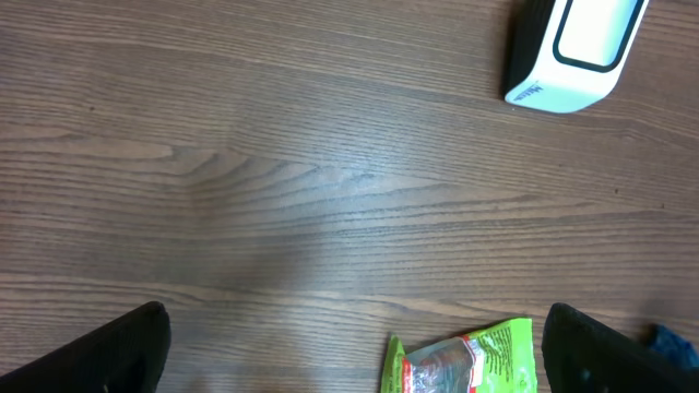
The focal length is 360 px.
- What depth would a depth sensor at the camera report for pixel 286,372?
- around 13.2 in
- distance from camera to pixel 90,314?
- around 11.9 in
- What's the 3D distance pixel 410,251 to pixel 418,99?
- around 6.1 in
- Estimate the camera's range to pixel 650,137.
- around 16.4 in
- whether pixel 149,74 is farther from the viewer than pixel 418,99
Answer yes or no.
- no
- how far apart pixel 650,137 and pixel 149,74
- around 21.5 in
